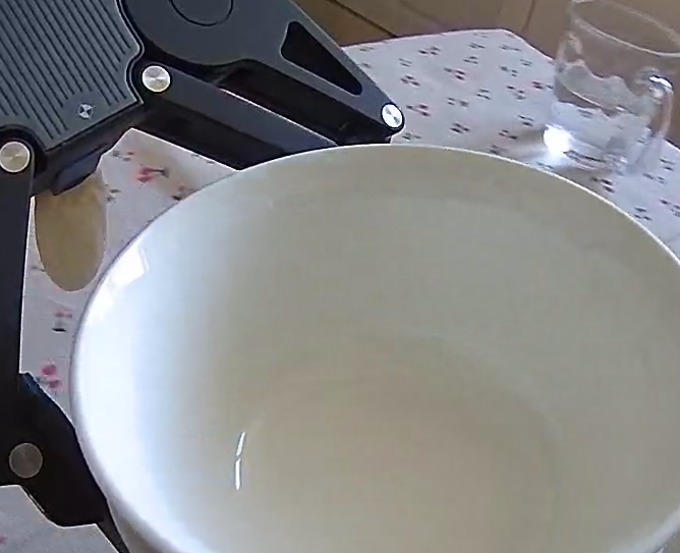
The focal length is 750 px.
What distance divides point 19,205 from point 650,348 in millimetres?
125

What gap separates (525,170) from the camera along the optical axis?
14.8 centimetres

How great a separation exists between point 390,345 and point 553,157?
36.6cm

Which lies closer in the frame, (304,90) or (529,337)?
(529,337)

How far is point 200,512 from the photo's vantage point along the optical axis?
12.3 cm

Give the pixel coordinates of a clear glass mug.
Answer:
[614, 87]

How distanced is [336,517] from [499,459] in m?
0.033

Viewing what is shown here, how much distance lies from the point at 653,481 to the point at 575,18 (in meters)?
0.395

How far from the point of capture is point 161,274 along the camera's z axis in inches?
5.26

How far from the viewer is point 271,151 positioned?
0.182 meters

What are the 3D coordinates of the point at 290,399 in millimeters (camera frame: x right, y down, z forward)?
(-10, 24, 150)

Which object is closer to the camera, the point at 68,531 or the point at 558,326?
the point at 558,326

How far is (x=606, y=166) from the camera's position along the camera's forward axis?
479 mm

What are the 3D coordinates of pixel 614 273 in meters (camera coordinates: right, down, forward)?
(0.051, -0.002, 0.136)

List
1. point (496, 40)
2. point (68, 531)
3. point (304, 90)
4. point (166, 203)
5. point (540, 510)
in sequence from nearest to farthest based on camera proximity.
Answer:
point (540, 510)
point (304, 90)
point (68, 531)
point (166, 203)
point (496, 40)

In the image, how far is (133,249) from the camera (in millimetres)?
130

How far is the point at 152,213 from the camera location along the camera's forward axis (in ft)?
1.284

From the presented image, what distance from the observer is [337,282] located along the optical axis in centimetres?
15.5
